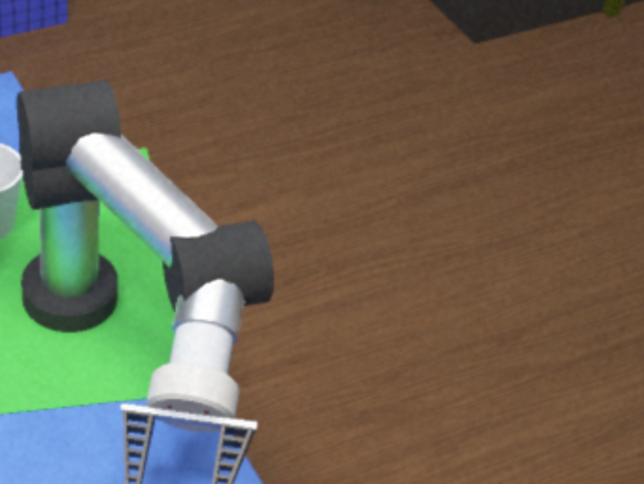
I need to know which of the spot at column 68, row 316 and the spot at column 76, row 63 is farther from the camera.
Measured from the camera, the farther of the spot at column 68, row 316 and the spot at column 76, row 63 is the spot at column 76, row 63.
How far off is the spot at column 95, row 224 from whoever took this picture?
The z-distance from the camera to the spot at column 95, row 224 is 135 centimetres.
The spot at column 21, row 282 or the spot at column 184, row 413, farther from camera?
As for the spot at column 21, row 282 and the spot at column 184, row 413, the farther away is the spot at column 21, row 282.
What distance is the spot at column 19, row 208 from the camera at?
The camera sees the spot at column 19, row 208 at a depth of 154 centimetres.
